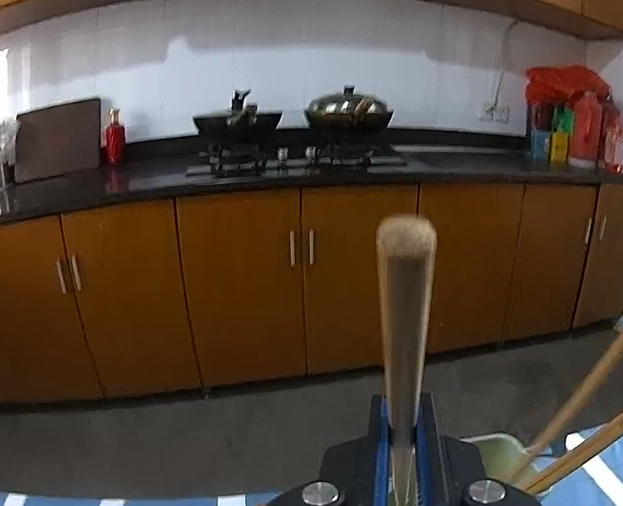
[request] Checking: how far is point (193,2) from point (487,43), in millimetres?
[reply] The distance is about 1311 mm.
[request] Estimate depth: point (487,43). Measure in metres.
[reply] That's 1.759 m.
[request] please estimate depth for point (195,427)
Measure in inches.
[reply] 52.7 in, roughly.
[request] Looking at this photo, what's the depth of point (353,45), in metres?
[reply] Depth: 1.693 m.
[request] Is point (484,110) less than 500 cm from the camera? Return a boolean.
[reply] True
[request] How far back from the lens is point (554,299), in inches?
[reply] Roughly 62.7 in from the viewpoint.
